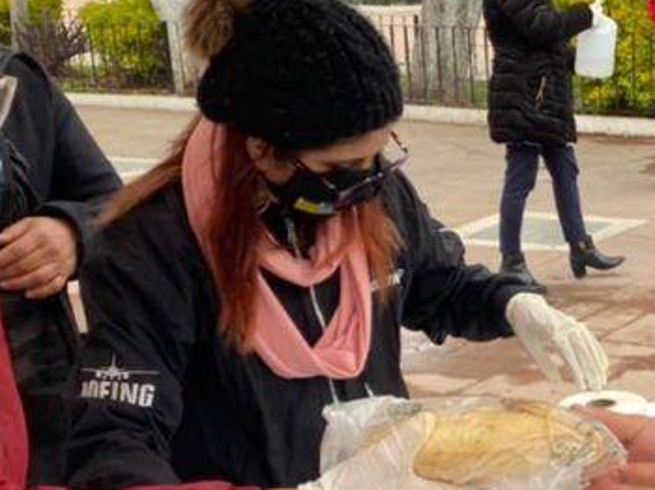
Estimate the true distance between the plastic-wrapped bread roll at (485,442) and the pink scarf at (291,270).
0.37m
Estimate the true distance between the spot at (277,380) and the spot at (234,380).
0.04m
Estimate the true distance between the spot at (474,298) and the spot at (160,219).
0.35m
